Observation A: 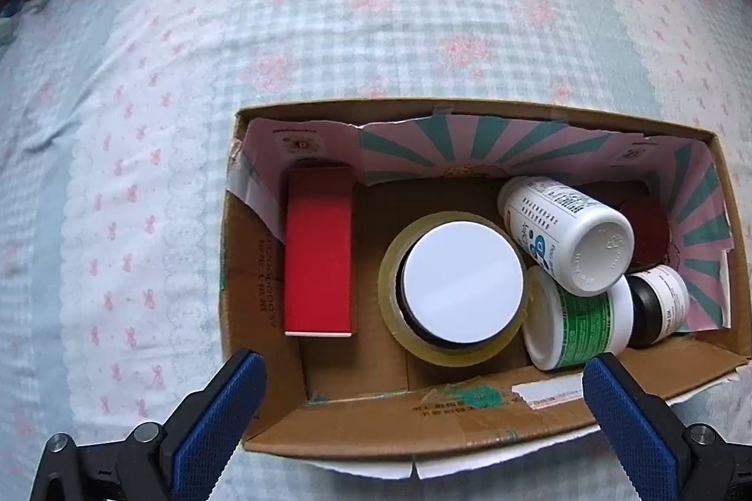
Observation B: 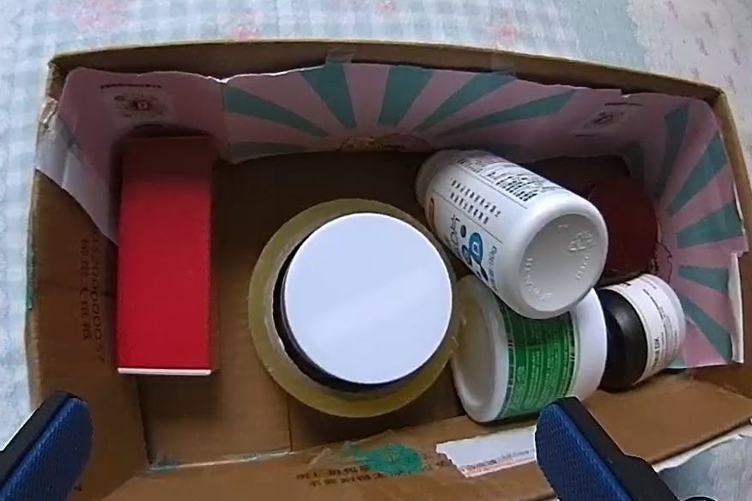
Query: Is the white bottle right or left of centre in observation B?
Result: Right
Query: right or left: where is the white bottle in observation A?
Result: Right
